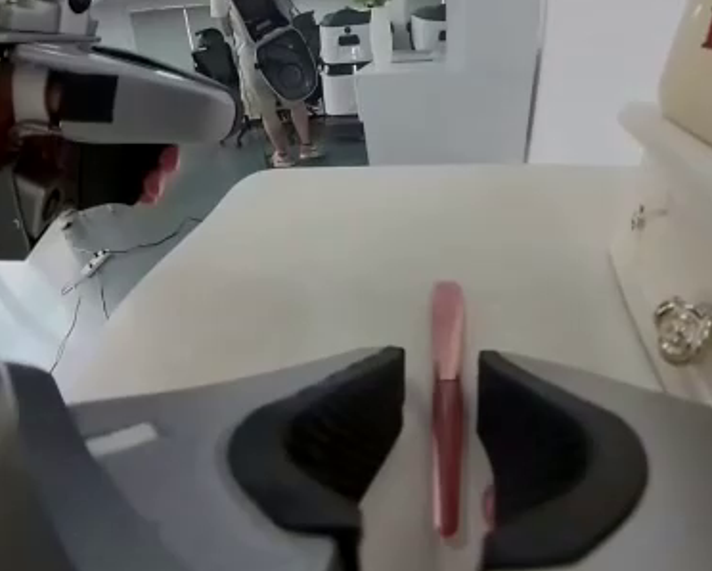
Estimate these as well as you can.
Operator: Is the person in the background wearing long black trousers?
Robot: No, the person's lower legs are bare, so they aren't wearing long trousers.
Operator: Give the 3D distance separating the slim pink makeup stick seen at (443, 389) and the crystal knob seen at (691, 330).
Robot: Somewhere around 0.103 m.
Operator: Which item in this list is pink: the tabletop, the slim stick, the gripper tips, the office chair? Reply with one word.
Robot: Stick
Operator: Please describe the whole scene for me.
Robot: A gripper with black tips is over a pale table, with a slim pink stick between the tips. A white piece of furniture with a clear, faceted knob stands on the right, and another robot arm is on the left. In the background, a person is standing near a dark chair and some white equipment.
Operator: The point at (466, 64) closer than the point at (642, 376)? Return a boolean.
Robot: false
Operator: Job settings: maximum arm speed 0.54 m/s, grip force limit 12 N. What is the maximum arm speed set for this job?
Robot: 0.54 m/s
